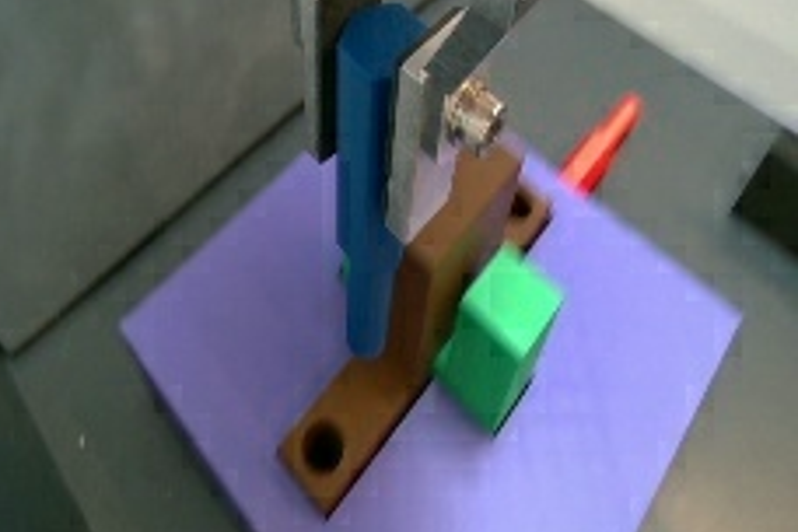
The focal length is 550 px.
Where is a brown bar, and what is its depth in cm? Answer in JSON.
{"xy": [432, 299], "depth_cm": 21.6}
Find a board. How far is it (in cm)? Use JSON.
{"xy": [218, 351], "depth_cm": 27.7}
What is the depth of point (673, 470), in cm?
30.1
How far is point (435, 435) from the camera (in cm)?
25.6
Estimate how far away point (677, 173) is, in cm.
40.1
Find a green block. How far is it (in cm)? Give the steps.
Position in the image: (495, 344)
Endpoints: (457, 319), (537, 353)
Apparent size = √((537 - 457)² + (353 - 319)²) = 87 px
Physical size ≈ 3.3 cm
Depth = focal length · physical size / apparent size = 550 · 3.3 / 87 = 20.9 cm
